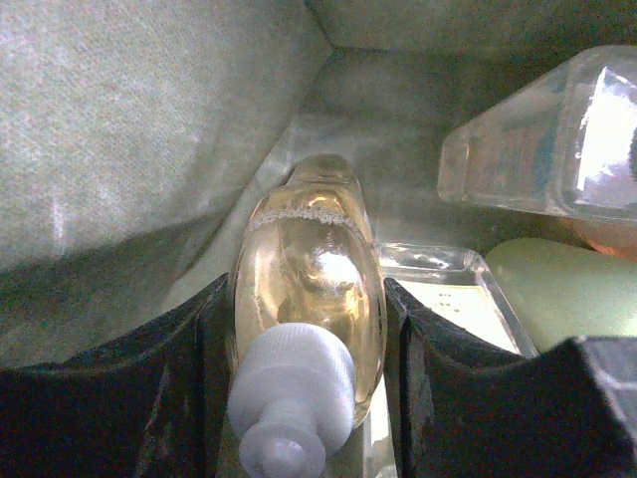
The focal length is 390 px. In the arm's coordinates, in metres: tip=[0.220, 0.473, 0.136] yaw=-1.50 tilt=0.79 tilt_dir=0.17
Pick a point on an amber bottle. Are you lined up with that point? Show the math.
Amber bottle: pixel (312, 261)
Where the gripper would land if it went straight down: (317, 280)
Error right in the picture ~ 0.001 m
Error up in the picture ~ 0.012 m
Picture right, in the arm's axes = (cos(yaw), sin(yaw)) = (cos(-1.50), sin(-1.50)) = (0.071, -0.997)
Picture up, in the arm's axes = (-sin(yaw), cos(yaw)) = (0.997, 0.071)
Move = error right * picture right + error up * picture up = 0.001 * (0.071, -0.997) + 0.012 * (0.997, 0.071) = (0.012, 0.000) m
Target = tip + move = (0.220, 0.473) + (0.012, 0.000) = (0.232, 0.473) m
Length of the move = sqrt(0.012**2 + 0.000**2) = 0.012 m
Lined up (within 0.02 m)? 0.012 < 0.02, so yes
